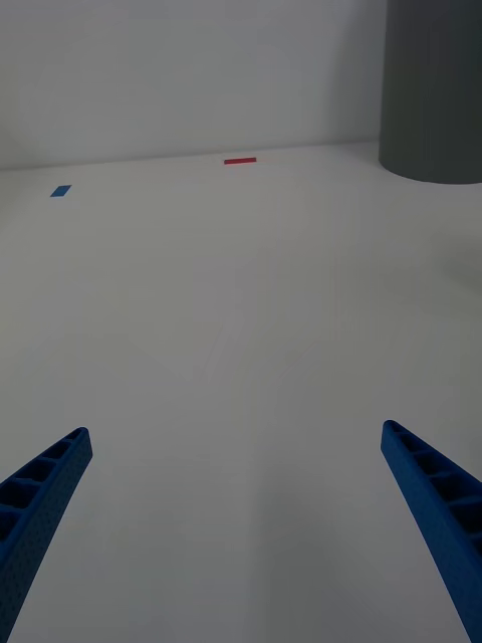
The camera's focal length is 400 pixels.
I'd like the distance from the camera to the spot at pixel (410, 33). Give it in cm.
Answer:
About 39.4 cm
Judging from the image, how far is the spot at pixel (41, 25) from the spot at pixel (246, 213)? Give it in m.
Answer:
About 0.363 m
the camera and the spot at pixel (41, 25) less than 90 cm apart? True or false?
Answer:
True
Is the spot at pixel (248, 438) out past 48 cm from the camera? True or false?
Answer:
False
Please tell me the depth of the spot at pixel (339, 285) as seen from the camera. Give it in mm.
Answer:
About 323 mm
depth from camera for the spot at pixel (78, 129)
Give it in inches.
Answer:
About 22.4 in
